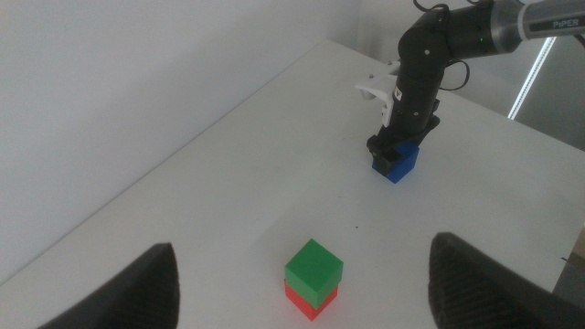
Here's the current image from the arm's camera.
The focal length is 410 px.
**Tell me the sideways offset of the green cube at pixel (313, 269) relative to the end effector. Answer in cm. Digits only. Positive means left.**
-2.1

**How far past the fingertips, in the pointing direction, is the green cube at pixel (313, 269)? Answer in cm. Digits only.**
30.0

